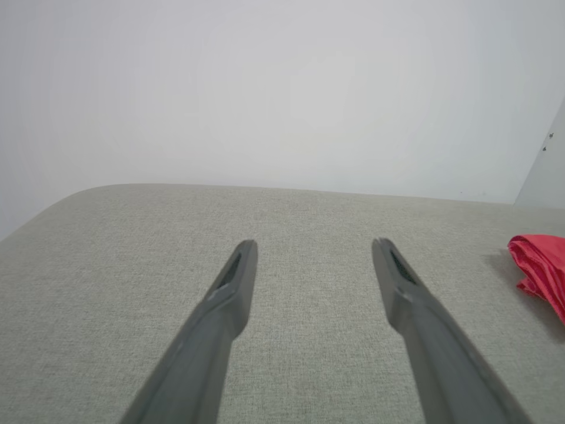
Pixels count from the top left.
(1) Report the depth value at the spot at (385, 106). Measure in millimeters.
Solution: 654 mm
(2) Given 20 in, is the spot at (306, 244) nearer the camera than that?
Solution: yes
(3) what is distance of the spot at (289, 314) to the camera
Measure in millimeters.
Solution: 270 mm
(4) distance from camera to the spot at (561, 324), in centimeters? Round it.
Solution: 26 cm
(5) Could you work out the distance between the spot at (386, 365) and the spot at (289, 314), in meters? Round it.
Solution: 0.09 m
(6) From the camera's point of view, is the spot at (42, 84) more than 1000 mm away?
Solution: no
